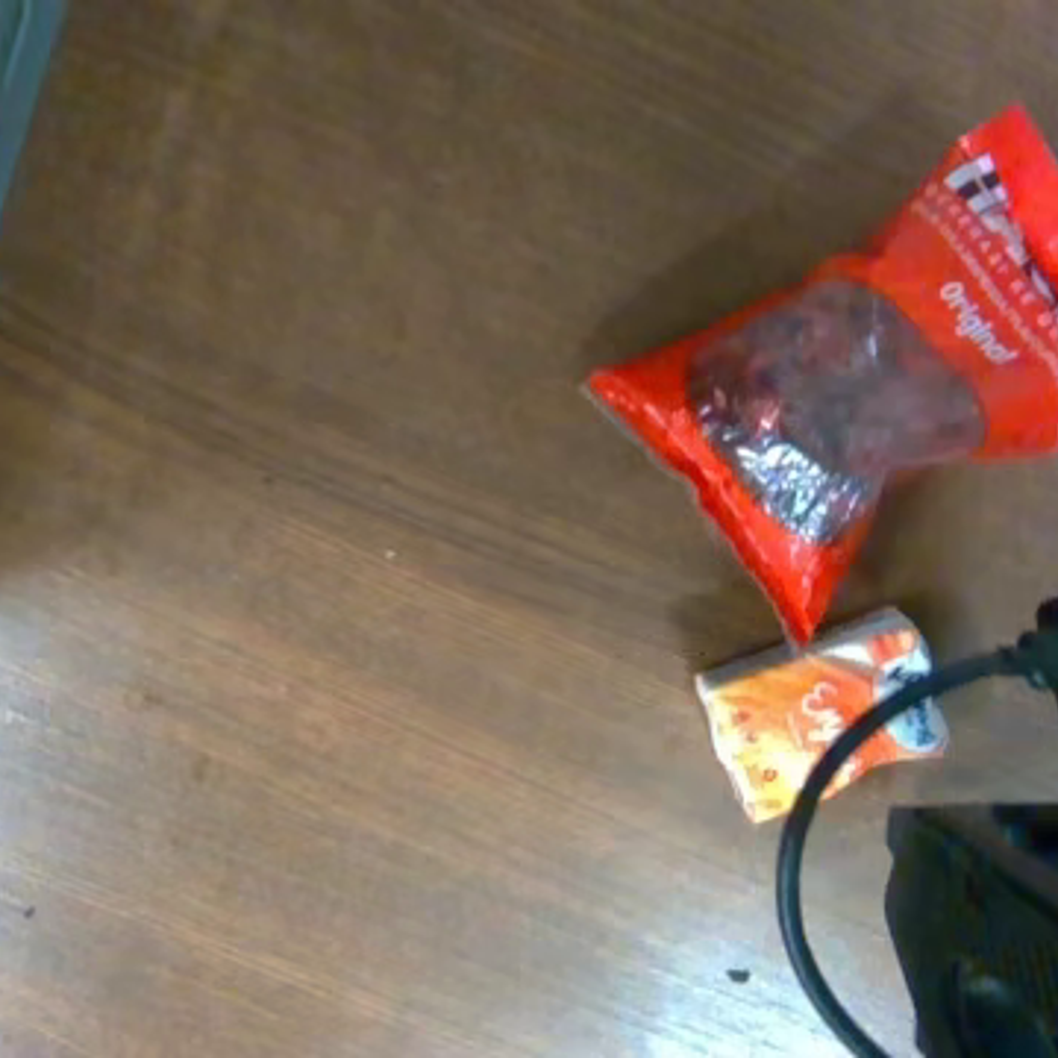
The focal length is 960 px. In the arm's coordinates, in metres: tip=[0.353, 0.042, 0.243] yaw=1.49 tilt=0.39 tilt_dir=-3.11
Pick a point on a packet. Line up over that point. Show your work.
Packet: at (977, 339)
Going straight down, the gripper lands at: (456, 575)
Gap right in the picture ≈ 0.160 m
Gap up in the picture ≈ 0.080 m
Picture right, in the arm's axes = (cos(yaw), sin(yaw)) = (cos(1.49), sin(1.49)) = (0.081, 0.997)
Picture up, in the arm's axes = (-sin(yaw), cos(yaw)) = (-0.997, 0.081)
Move = gap right × picture right + gap up × picture up = 0.160 × (0.081, 0.997) + 0.080 × (-0.997, 0.081) = (-0.067, 0.166) m
New position = tip + move = (0.353, 0.042) + (-0.067, 0.166) = (0.286, 0.208) m
Distance to move = √((-0.067)² + 0.166²) = 0.179 m
Lined up already (within 0.02 m)? 0.179 ≥ 0.02, so no
